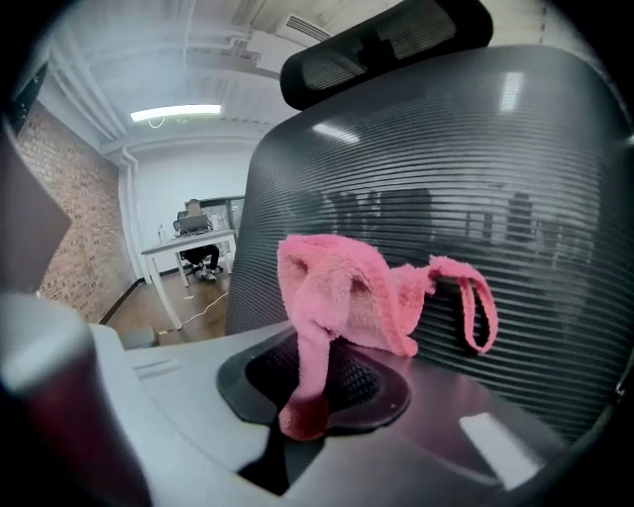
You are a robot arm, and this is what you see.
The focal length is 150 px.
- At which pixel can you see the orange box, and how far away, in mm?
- not in frame
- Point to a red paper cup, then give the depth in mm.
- not found
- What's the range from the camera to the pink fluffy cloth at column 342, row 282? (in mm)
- about 77 mm
